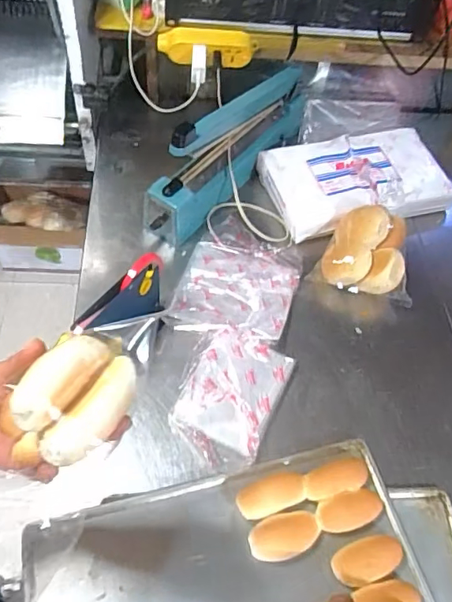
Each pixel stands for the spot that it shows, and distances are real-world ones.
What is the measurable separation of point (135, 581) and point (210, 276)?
437 millimetres

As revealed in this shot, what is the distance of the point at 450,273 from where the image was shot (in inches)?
34.29

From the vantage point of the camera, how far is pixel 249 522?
24.72 inches

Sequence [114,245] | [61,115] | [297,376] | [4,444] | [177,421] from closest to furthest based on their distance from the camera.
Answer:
[4,444], [177,421], [297,376], [114,245], [61,115]

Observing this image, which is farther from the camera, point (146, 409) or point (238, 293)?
point (238, 293)

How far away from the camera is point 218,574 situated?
0.60 metres

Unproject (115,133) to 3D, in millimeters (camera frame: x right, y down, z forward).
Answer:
(-227, -344, 1026)

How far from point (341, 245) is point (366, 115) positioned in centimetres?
36.6

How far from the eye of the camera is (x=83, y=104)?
37.28 inches

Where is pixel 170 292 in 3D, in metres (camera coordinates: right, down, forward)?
(-0.089, -0.014, 0.816)

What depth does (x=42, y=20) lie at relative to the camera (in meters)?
1.02

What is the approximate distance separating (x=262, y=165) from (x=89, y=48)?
1.376 feet

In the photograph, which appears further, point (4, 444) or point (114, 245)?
point (114, 245)

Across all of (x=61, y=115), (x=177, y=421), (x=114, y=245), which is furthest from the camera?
(x=61, y=115)

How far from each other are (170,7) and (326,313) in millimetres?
586

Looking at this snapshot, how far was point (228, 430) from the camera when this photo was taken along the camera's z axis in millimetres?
691

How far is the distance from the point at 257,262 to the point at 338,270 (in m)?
0.13

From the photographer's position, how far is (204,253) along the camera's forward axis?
2.814ft

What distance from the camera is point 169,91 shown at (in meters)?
1.07

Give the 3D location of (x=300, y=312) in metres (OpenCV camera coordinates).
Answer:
(0.121, 0.018, 0.837)

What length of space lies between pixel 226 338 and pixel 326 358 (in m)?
0.16

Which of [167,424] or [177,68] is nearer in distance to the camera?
[167,424]

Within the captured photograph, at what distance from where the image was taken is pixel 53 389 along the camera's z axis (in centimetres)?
34.5
